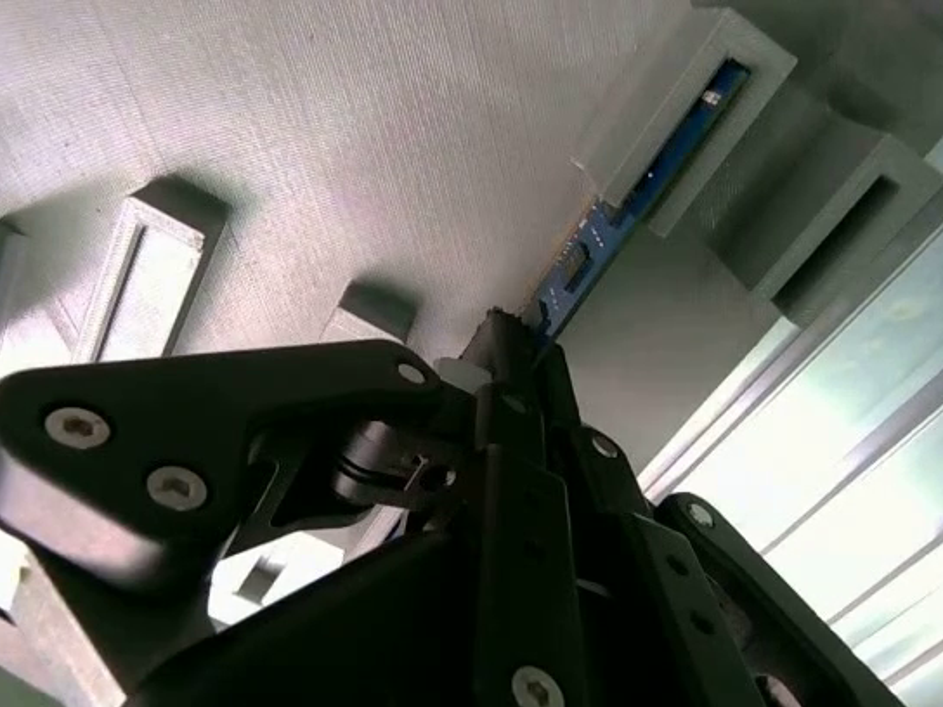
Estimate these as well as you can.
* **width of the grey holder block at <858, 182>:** 0.9 inches
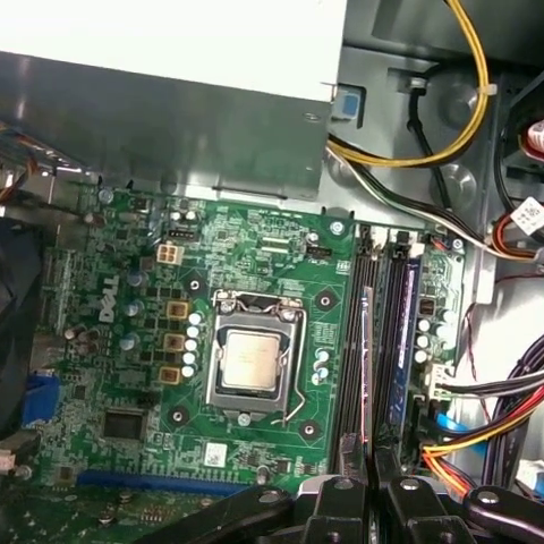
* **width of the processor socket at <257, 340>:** 2.0 inches
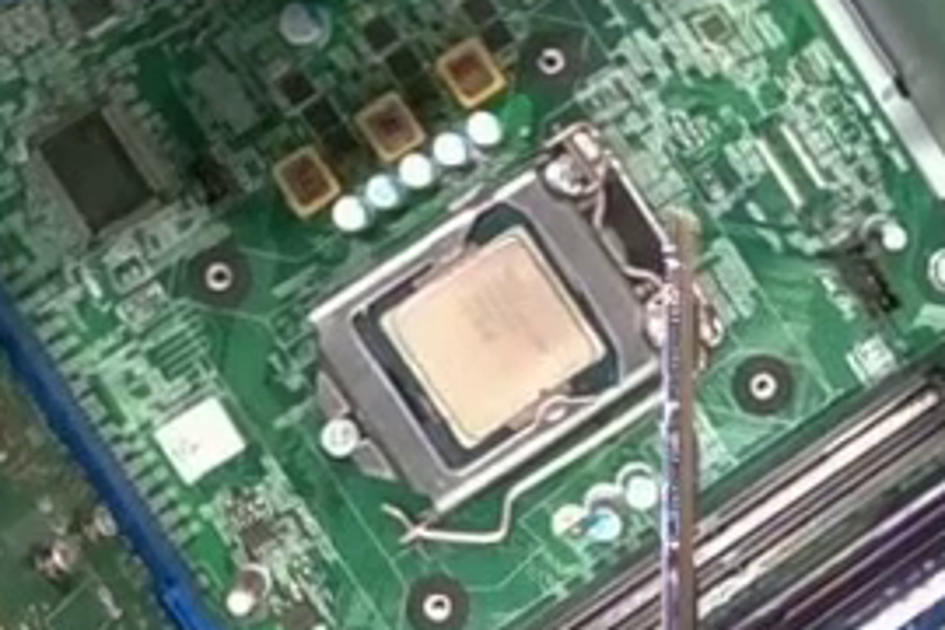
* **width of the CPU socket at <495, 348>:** 2.6 inches
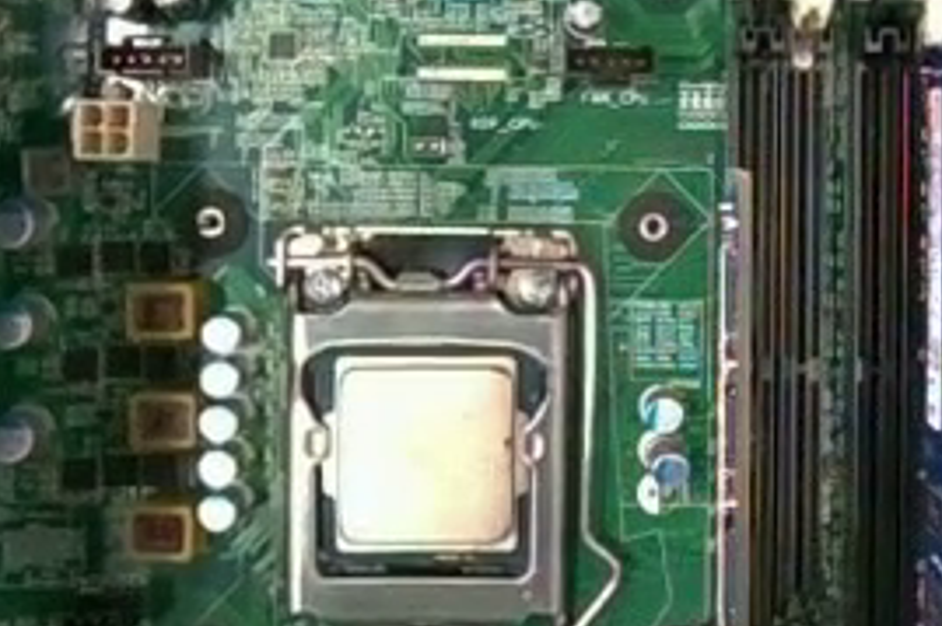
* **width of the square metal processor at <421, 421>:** 1.2 inches
